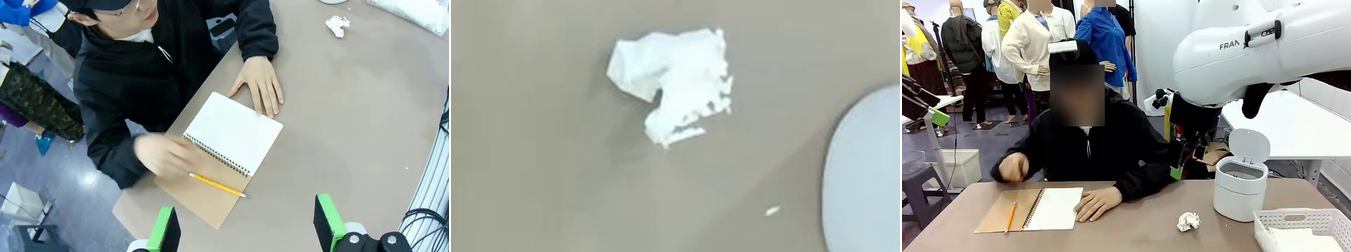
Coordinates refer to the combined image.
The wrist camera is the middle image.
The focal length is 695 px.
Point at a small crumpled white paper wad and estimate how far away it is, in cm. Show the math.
Pixel: (670, 84)
Edge pixels: (660, 33), (686, 138)
Size in the image = √((686 - 660)² + (138 - 33)²) = 108 px
Physical size ≈ 6.1 cm
Distance from the camera = focal length × physical size / size in the image = 695 × 6.1 / 108 = 39.3 cm
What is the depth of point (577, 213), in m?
0.387
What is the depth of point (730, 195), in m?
0.399
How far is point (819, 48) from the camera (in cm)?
38.8
